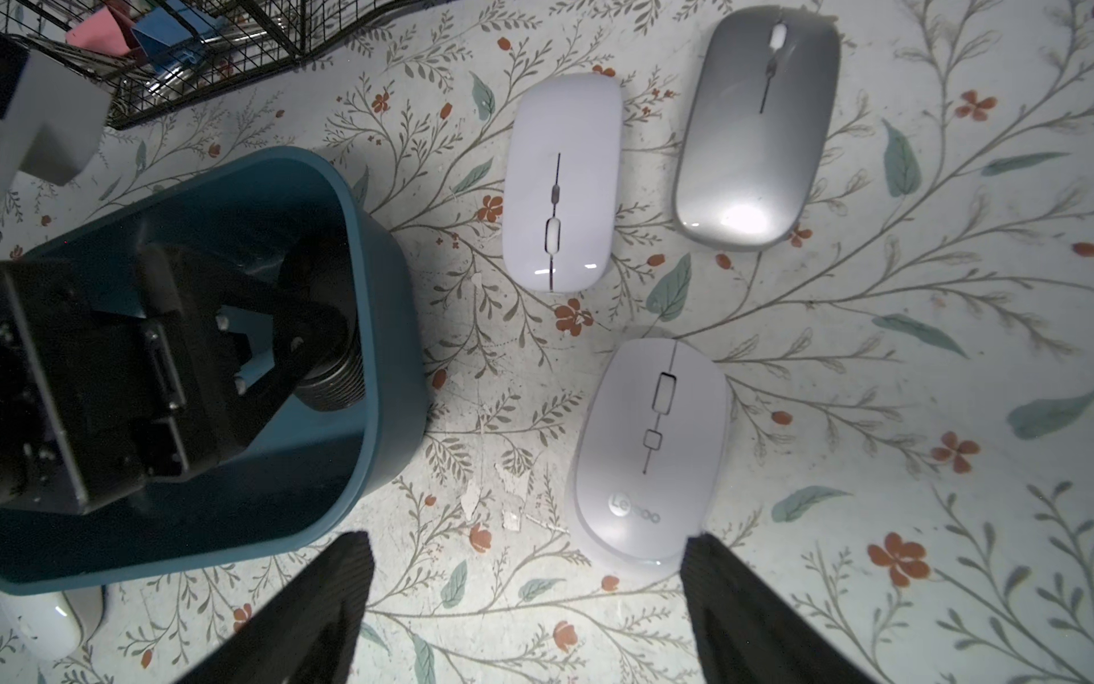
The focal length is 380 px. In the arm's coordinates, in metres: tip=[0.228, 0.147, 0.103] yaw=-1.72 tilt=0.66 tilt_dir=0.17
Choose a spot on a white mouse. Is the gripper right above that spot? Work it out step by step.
White mouse: at (567, 126)
Spot straight below the gripper: (574, 490)
Offset right in the picture: about -0.002 m
Offset up in the picture: about 0.163 m
Picture right, in the arm's axes = (cos(yaw), sin(yaw)) = (cos(-1.72), sin(-1.72)) = (-0.149, -0.989)
Picture up, in the arm's axes = (-sin(yaw), cos(yaw)) = (0.989, -0.149)
Move = offset right * picture right + offset up * picture up = -0.002 * (-0.149, -0.989) + 0.163 * (0.989, -0.149) = (0.162, -0.022) m
Target = tip + move = (0.228, 0.147) + (0.162, -0.022) = (0.390, 0.125) m
Length of the move = sqrt(0.162^2 + (-0.022)^2) = 0.163 m
Lined up (within 0.02 m)? 0.163 >= 0.02, so no
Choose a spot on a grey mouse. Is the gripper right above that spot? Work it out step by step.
Grey mouse: at (765, 96)
Spot straight below the gripper: (574, 490)
Offset right in the picture: about 0.087 m
Offset up in the picture: about 0.161 m
Picture right, in the arm's axes = (cos(yaw), sin(yaw)) = (cos(-1.72), sin(-1.72)) = (-0.149, -0.989)
Picture up, in the arm's axes = (-sin(yaw), cos(yaw)) = (0.989, -0.149)
Move = offset right * picture right + offset up * picture up = 0.087 * (-0.149, -0.989) + 0.161 * (0.989, -0.149) = (0.146, -0.110) m
Target = tip + move = (0.228, 0.147) + (0.146, -0.110) = (0.374, 0.037) m
Length of the move = sqrt(0.146^2 + (-0.110)^2) = 0.183 m
Lined up (within 0.02 m)? 0.183 >= 0.02, so no
